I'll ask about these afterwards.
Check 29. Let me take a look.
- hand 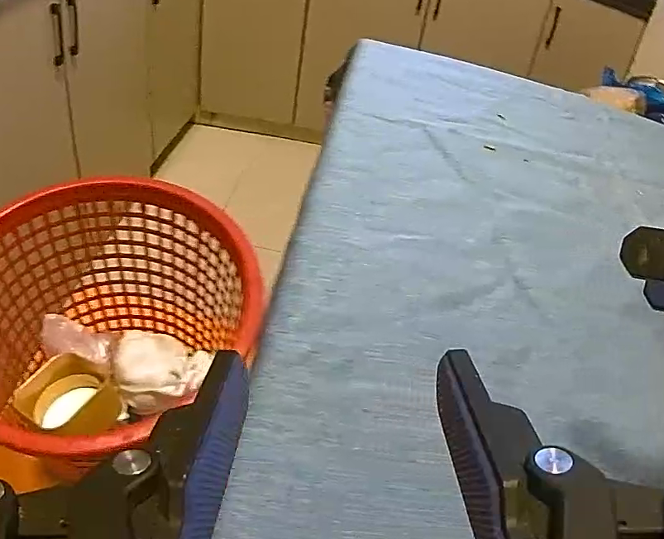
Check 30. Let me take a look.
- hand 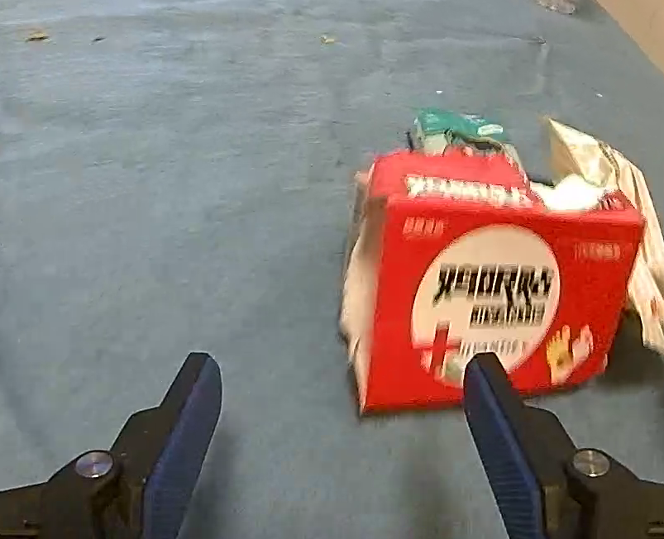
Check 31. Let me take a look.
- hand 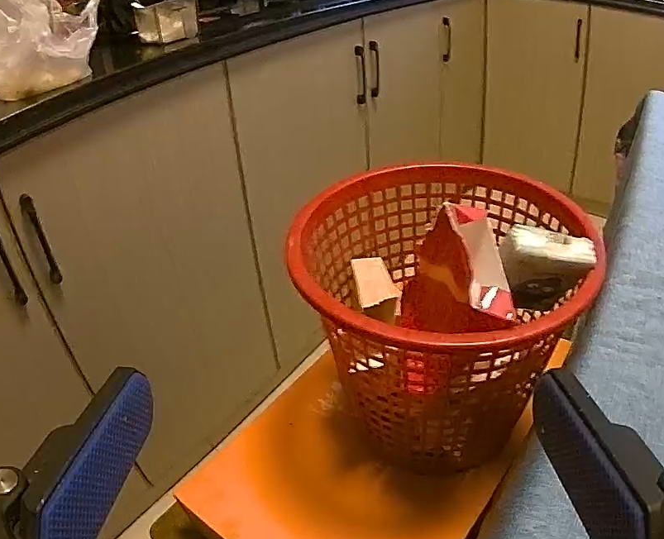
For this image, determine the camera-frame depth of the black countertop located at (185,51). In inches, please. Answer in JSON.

{"answer_in": 25}

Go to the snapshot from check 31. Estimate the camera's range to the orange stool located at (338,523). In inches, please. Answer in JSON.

{"answer_in": 14}

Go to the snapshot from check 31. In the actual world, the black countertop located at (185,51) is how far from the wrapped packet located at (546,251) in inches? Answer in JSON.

{"answer_in": 23}

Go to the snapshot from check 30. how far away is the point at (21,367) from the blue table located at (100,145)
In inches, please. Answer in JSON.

{"answer_in": 4}

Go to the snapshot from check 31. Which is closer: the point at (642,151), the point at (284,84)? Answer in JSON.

{"answer": "point at (642,151)"}

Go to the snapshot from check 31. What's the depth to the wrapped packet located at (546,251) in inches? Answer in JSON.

{"answer_in": 11}

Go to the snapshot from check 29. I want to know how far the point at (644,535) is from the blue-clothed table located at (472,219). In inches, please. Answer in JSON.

{"answer_in": 13}

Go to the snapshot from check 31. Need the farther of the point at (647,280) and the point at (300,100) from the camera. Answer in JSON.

{"answer": "point at (300,100)"}

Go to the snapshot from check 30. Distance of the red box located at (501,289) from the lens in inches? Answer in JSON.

{"answer_in": 6}

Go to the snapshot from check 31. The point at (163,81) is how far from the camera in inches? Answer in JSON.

{"answer_in": 25}

